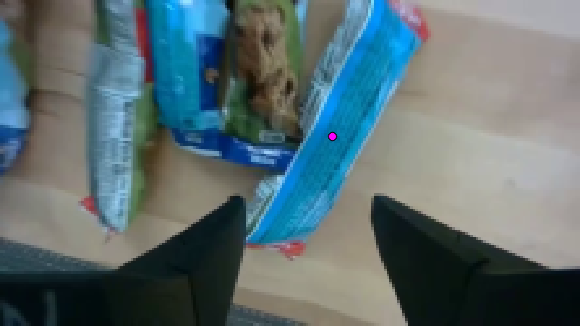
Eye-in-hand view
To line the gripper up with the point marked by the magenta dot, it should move 0.007 m to the right and 0.023 m up.
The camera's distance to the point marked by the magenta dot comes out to 0.120 m.
